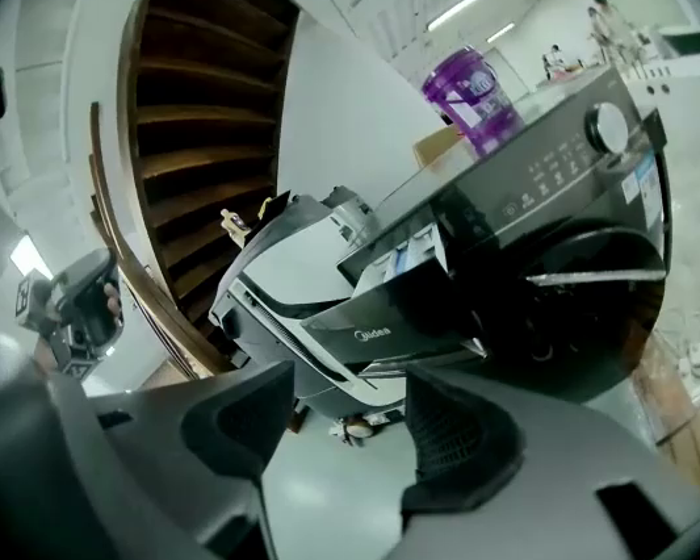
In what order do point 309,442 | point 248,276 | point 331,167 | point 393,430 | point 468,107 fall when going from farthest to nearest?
1. point 331,167
2. point 309,442
3. point 393,430
4. point 248,276
5. point 468,107

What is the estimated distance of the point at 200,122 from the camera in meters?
0.805

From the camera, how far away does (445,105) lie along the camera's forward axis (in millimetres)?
325

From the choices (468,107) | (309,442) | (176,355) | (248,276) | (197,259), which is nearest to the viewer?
(468,107)

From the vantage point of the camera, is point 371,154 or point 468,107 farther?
point 371,154

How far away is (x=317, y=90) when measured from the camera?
4.021ft

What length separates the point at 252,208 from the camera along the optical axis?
5.611 feet

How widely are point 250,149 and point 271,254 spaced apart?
1.356 metres

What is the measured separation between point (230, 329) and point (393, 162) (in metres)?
1.625

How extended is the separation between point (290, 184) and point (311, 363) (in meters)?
1.653

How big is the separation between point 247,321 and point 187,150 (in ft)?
3.795

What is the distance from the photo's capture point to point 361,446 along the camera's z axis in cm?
93.2

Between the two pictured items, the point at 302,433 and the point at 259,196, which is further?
the point at 259,196

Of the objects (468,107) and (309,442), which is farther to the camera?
(309,442)

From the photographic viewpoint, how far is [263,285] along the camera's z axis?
0.628 m

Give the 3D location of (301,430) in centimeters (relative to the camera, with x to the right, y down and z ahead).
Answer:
(-38.6, 120.0, 135.9)

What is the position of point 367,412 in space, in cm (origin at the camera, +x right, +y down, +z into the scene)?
(7.7, 60.9, 82.4)

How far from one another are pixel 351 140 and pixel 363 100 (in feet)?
1.117

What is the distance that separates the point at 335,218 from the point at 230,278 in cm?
47.2

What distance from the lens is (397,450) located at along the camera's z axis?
0.797 meters

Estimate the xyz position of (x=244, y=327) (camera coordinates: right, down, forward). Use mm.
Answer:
(-415, 193, 728)

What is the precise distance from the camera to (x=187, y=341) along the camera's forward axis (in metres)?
1.128

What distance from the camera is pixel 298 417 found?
57.33 inches
